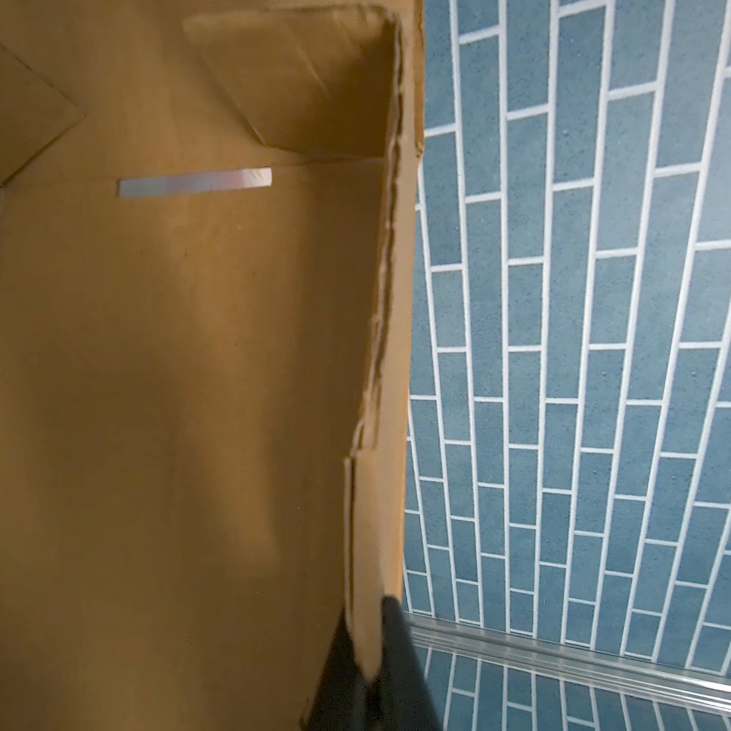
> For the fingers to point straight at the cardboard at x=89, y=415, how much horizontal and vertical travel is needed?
Left by 3.8 inches, up by 0.5 inches.
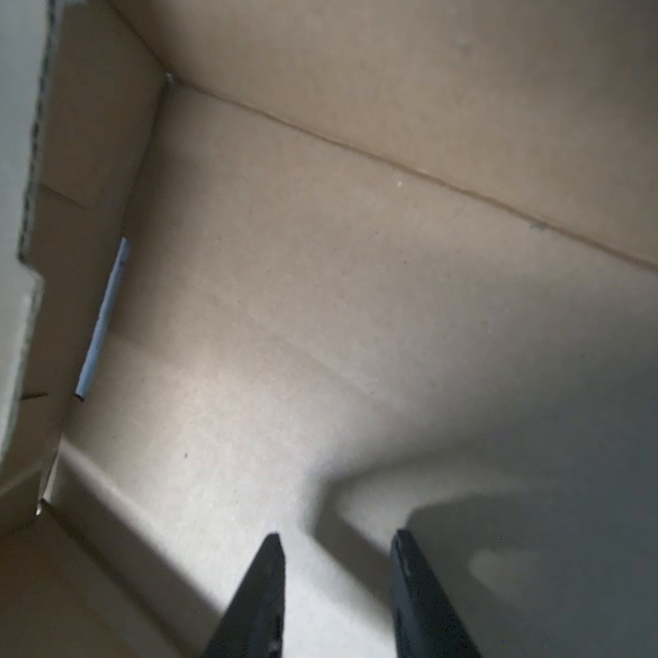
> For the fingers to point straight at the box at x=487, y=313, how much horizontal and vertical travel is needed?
Right by 1.4 inches, up by 2.1 inches.
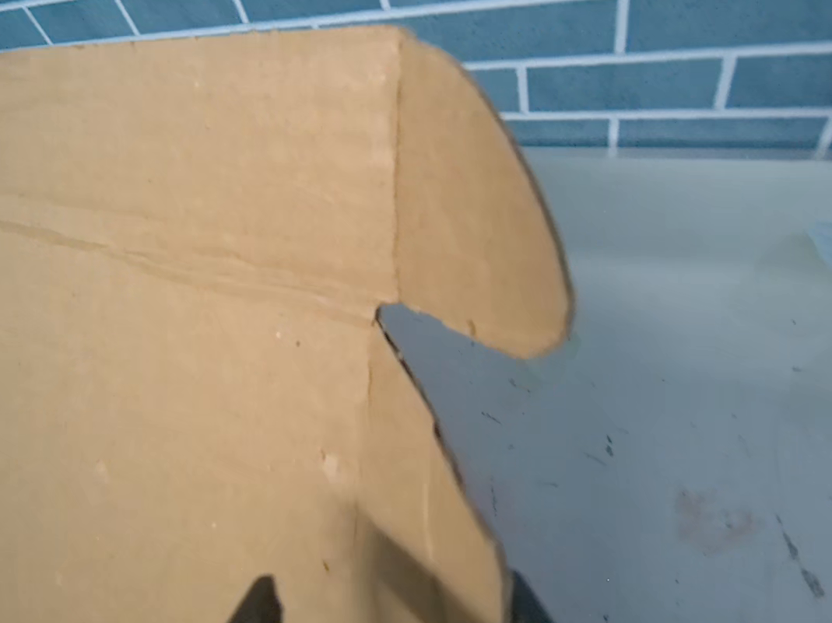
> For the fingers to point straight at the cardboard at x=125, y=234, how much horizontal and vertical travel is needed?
Left by 2.3 inches, up by 1.8 inches.
